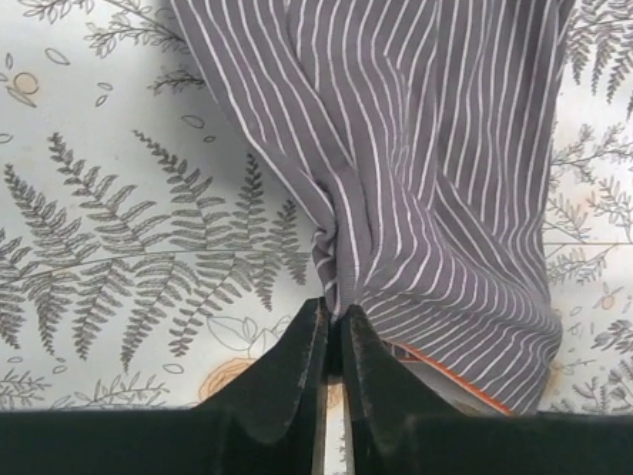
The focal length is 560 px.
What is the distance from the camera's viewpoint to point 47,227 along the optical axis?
0.216 meters

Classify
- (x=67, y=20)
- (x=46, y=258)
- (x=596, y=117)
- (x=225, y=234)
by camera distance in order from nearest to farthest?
(x=67, y=20), (x=46, y=258), (x=225, y=234), (x=596, y=117)

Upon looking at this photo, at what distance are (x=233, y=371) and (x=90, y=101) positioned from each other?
13.2 centimetres

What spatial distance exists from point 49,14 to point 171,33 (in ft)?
0.134

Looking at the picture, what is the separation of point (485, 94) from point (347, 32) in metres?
0.071

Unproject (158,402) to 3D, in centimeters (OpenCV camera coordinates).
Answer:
(-7.1, 7.5, 25.4)

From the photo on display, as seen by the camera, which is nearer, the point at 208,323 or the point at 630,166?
the point at 208,323

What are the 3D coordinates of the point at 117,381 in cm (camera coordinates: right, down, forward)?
(-8.6, 6.2, 24.4)

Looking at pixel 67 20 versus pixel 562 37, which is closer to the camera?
pixel 67 20

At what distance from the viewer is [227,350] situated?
0.257 m

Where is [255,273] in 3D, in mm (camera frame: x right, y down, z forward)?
(-27, 16, 251)

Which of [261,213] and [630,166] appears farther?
[630,166]

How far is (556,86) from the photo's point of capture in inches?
10.18

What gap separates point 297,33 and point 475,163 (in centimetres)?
9.9

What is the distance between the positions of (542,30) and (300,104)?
11.5cm

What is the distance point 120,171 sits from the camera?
21.9 cm

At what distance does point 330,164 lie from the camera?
0.738 ft

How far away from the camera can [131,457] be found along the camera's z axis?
0.107 feet

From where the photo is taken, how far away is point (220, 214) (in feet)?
0.778

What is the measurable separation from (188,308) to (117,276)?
0.109 ft

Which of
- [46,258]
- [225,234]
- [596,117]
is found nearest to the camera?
[46,258]

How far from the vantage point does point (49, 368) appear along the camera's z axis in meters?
0.232

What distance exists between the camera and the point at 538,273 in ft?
0.933
